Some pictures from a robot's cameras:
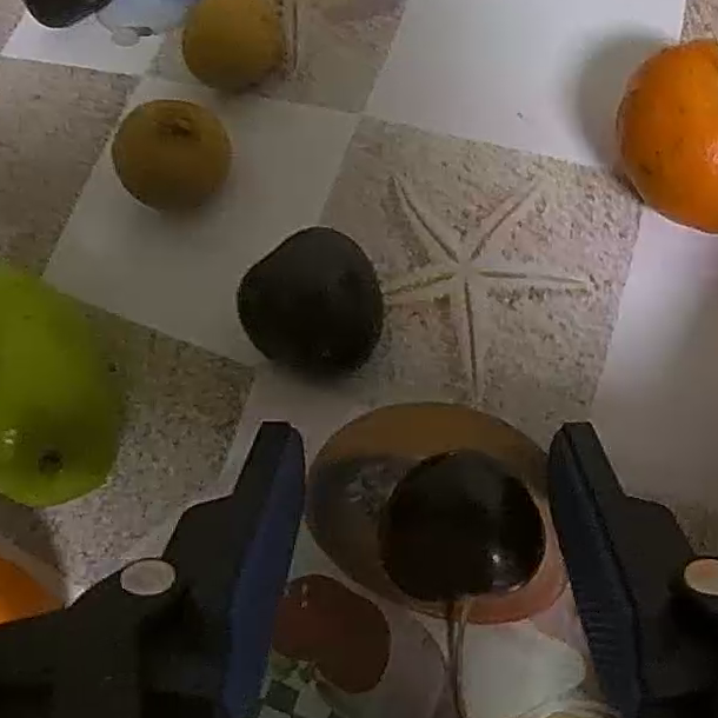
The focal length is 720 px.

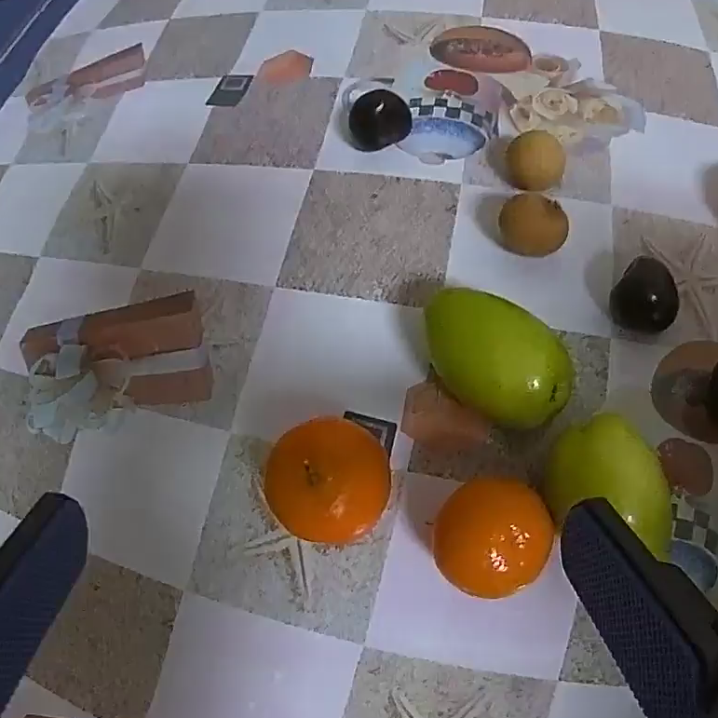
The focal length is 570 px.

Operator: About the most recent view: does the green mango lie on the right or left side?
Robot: right
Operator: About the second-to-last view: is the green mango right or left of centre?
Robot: left
